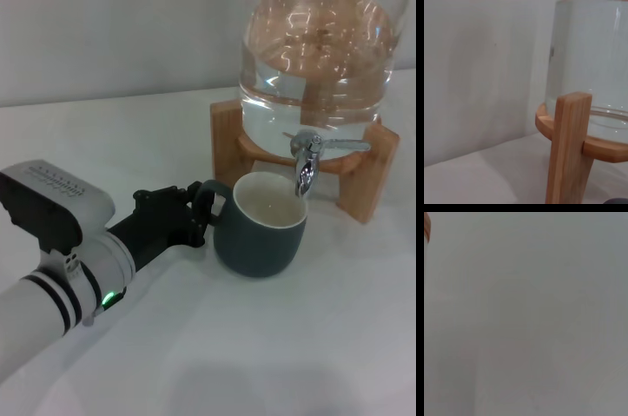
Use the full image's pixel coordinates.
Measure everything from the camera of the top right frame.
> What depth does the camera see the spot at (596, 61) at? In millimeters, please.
Its depth is about 232 mm.
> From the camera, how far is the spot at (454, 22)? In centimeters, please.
33.8 cm from the camera.
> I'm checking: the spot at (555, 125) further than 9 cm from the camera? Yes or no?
yes
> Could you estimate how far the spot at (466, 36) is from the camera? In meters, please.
0.355 m or so.
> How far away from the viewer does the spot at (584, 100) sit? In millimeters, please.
I'd say 206 mm.
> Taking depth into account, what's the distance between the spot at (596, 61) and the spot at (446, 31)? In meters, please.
Around 0.201 m, point to point.
